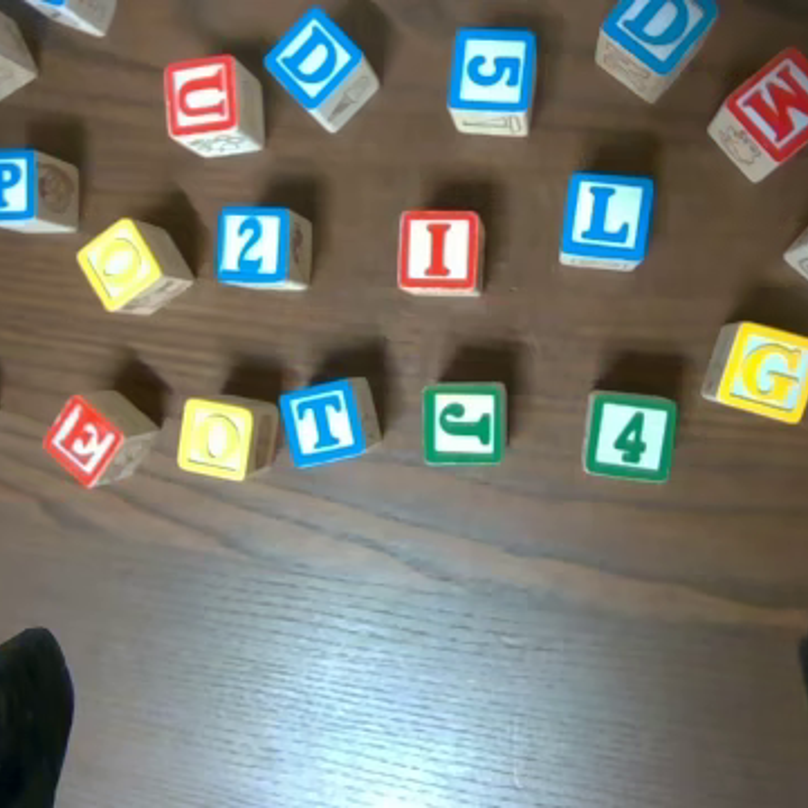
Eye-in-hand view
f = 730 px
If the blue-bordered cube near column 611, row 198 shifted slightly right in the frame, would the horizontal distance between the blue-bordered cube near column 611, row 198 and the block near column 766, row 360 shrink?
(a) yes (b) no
a
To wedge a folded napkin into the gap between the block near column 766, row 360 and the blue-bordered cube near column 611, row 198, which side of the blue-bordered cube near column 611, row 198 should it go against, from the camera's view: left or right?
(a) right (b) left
a
